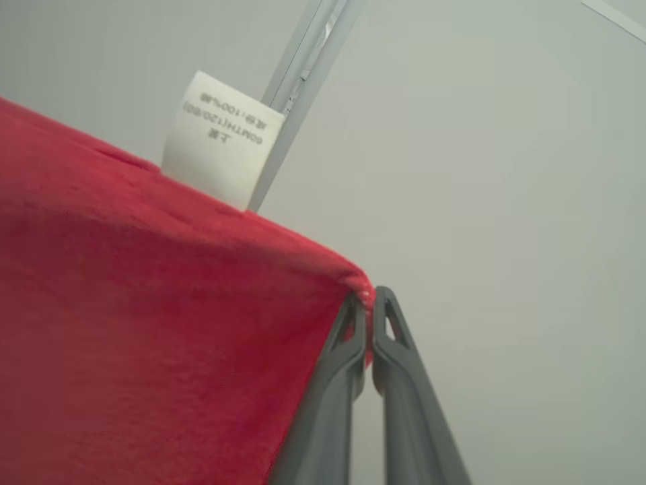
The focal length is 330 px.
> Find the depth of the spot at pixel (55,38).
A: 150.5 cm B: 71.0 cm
B
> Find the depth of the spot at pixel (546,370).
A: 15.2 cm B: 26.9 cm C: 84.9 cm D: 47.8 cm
D
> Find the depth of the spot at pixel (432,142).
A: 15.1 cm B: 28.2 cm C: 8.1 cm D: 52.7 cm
D
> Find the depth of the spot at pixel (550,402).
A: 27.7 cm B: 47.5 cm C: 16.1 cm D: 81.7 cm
B
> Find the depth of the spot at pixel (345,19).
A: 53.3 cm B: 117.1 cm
A
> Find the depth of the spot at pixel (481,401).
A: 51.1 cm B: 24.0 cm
A
